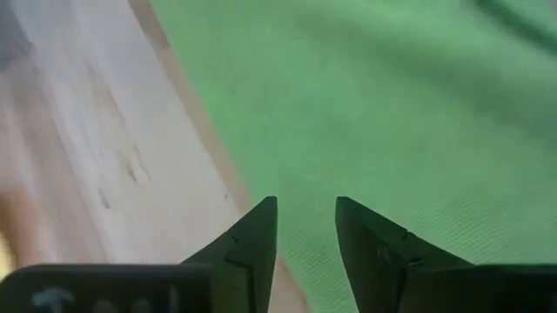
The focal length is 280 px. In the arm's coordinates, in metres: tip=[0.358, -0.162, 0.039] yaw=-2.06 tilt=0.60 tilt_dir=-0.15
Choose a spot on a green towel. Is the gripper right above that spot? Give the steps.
Green towel: pixel (379, 99)
Going straight down, the gripper lands at: (318, 210)
Error right in the picture: about 0.037 m
Error up in the picture: about 0.063 m
Picture right, in the arm's axes = (cos(yaw), sin(yaw)) = (cos(-2.06), sin(-2.06)) = (-0.470, -0.883)
Picture up, in the arm's axes = (-sin(yaw), cos(yaw)) = (0.883, -0.470)
Move = error right * picture right + error up * picture up = 0.037 * (-0.470, -0.883) + 0.063 * (0.883, -0.470) = (0.038, -0.062) m
New position = tip + move = (0.358, -0.162) + (0.038, -0.062) = (0.396, -0.224) m
Length of the move = sqrt(0.038^2 + (-0.062)^2) = 0.073 m
Lined up (within 0.02 m)? 0.073 >= 0.02, so no
